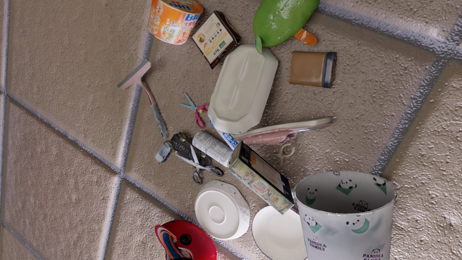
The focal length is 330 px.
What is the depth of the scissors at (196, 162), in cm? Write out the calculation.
Edge pixels: (173, 152), (223, 174)
Actual size across the line of sight ≈ 17.4 cm
Apparent size = √((223 − 173)² + (174 − 152)²) = 55 px
Depth = focal length × actual size ÷ apparent size = 330 × 17.4 ÷ 55 = 104.4 cm
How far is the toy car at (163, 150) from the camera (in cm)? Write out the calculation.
Edge pixels: (170, 142), (157, 161)
Actual size across the line of sight ≈ 8.0 cm
Apparent size = √((170 − 157)² + (161 − 142)²) = 23 px
Depth = focal length × actual size ÷ apparent size = 330 × 8.0 ÷ 23 = 114.8 cm
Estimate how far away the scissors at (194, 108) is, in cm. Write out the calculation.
Edge pixels: (184, 92), (203, 128)
Actual size across the line of sight ≈ 13.0 cm
Apparent size = √((203 − 184)² + (128 − 92)²) = 41 px
Depth = focal length × actual size ÷ apparent size = 330 × 13.0 ÷ 41 = 104.6 cm
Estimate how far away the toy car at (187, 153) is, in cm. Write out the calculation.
Edge pixels: (169, 140), (211, 161)
Actual size across the line of sight ≈ 15.5 cm
Apparent size = √((211 − 169)² + (161 − 140)²) = 47 px
Depth = focal length × actual size ÷ apparent size = 330 × 15.5 ÷ 47 = 108.8 cm
